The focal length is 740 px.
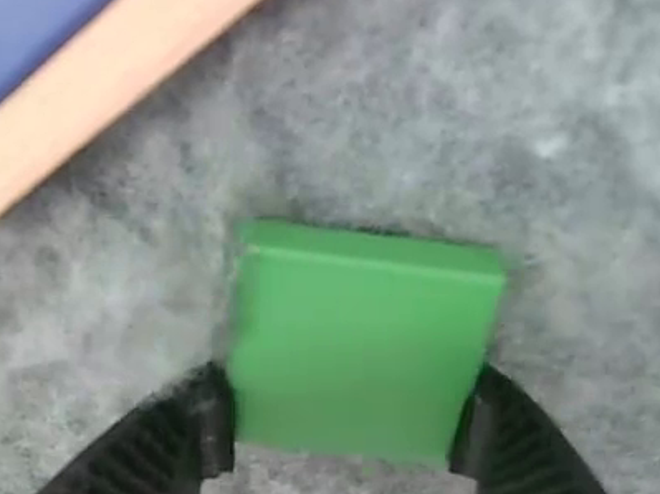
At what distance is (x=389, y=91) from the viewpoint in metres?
0.098

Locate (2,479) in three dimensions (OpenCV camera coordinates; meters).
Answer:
(-0.058, 0.041, 0.132)

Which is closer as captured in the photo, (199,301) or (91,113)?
(91,113)

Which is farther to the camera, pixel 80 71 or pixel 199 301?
pixel 199 301

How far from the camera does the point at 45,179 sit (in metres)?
0.106

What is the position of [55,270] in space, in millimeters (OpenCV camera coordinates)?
(-41, 4, 112)

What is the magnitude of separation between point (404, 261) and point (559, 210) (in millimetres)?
23

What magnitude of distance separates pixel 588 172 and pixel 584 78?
13mm

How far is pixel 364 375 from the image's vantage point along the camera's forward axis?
107mm

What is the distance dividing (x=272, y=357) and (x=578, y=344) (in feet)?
0.153

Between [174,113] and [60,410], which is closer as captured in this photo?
[174,113]

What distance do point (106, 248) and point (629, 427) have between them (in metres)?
0.087

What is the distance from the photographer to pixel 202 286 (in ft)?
0.369

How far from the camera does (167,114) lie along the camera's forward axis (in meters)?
0.101

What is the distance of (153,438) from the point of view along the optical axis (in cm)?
10.2

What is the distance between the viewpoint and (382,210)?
0.105 meters

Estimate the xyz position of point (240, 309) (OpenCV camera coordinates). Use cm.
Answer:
(-1.3, 0.9, 10.6)

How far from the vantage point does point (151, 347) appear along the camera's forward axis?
0.118m

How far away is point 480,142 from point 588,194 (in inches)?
0.66

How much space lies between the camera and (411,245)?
103 mm
